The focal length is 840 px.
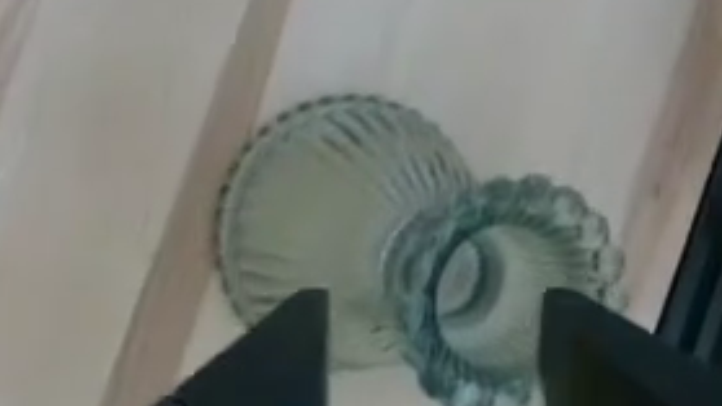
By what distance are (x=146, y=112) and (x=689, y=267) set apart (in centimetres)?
17.0

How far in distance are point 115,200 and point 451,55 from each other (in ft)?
0.32

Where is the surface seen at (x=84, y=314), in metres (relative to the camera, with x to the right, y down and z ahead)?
(-0.069, 0.028, 0.209)

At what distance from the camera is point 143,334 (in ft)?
0.70

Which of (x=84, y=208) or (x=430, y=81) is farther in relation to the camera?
(x=430, y=81)

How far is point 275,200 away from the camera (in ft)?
0.72

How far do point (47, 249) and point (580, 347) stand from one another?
0.498ft

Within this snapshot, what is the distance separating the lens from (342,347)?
0.23 meters

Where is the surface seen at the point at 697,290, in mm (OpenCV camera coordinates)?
(106, 28, 263)

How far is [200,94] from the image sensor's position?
212 mm

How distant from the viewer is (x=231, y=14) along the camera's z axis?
0.21m

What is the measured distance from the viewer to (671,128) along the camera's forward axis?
0.26 m

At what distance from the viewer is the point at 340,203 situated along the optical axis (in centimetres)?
22.5

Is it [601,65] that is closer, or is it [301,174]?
[301,174]

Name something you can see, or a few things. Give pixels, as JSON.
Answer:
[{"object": "glass holder", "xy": [425, 259]}]

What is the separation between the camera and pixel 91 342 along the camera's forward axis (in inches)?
8.26

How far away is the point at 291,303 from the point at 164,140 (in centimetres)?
12.0

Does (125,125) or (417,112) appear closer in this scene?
(125,125)
